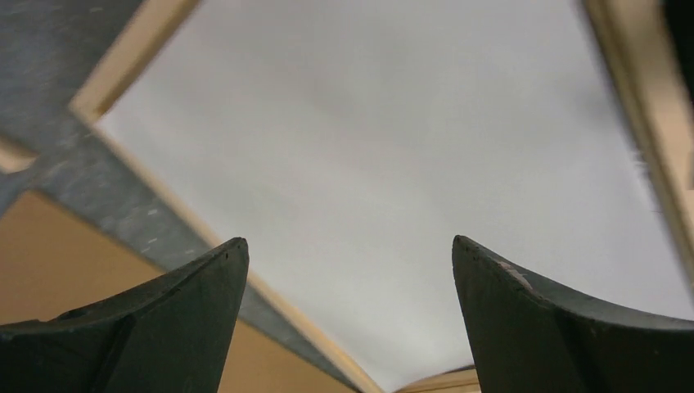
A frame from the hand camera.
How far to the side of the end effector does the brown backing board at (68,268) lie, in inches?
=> 9.5 inches left
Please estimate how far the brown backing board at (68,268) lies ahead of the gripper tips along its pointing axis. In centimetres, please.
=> approximately 6.5 centimetres
